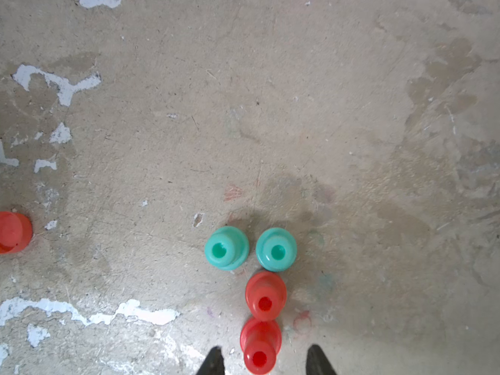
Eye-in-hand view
- Am I to the right of the red cap at [6, 226], meaning I should slide left? Write 1 for yes and 0 for no.
- 1
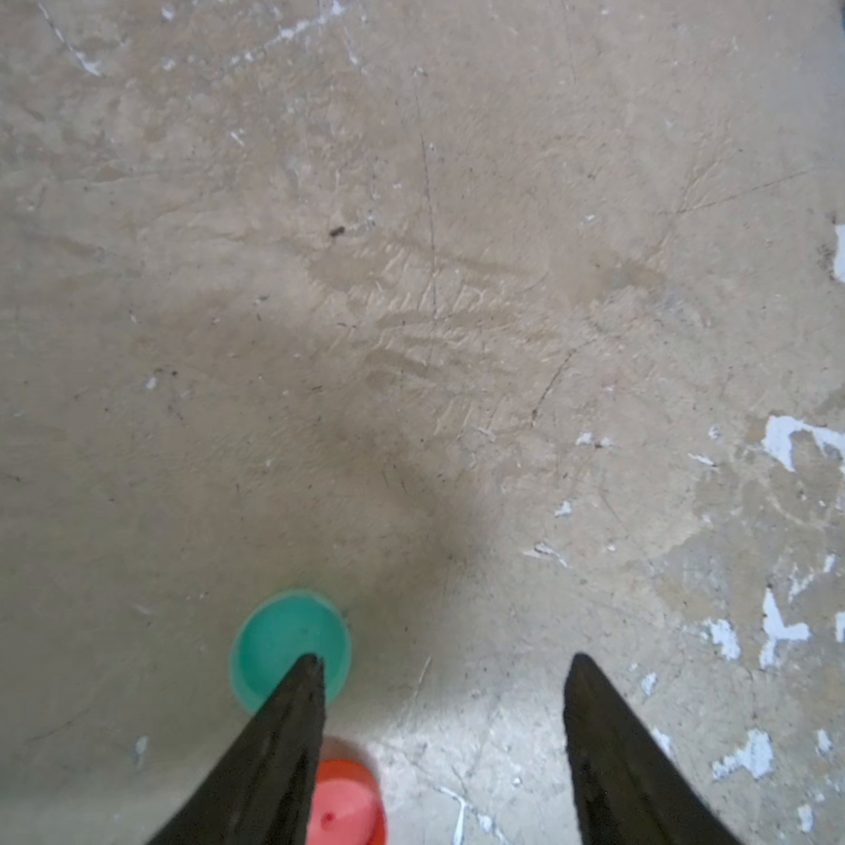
- Am I to the right of the red cap at [344, 808], meaning I should slide left? Write 1 for yes and 0 for no.
- 1
